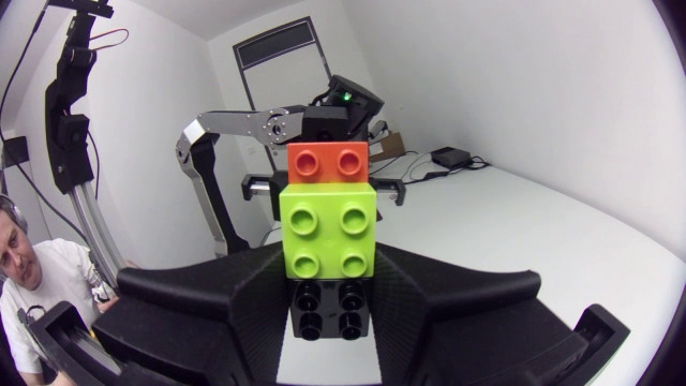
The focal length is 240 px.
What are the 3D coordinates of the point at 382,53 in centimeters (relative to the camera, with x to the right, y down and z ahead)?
(40.3, -106.2, 181.1)

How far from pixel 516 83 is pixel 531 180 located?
0.34m

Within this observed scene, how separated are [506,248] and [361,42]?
2.48m

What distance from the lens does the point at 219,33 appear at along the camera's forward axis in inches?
94.95

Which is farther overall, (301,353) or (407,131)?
(407,131)

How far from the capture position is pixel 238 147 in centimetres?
280.1

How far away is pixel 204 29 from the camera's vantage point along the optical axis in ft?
7.08

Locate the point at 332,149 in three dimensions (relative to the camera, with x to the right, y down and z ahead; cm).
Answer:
(0.0, -1.2, 9.6)

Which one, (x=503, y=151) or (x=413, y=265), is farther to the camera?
(x=503, y=151)

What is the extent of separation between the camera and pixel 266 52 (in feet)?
8.42

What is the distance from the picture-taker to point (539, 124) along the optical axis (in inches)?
20.63

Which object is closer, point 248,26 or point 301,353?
point 301,353

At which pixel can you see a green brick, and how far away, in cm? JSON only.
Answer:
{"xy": [328, 232], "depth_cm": 8.6}

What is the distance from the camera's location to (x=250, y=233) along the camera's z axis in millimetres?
2387

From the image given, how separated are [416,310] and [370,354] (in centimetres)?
37.3

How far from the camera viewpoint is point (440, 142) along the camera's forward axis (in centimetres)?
141.3

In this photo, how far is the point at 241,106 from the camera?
2698mm

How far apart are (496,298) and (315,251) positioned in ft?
0.21
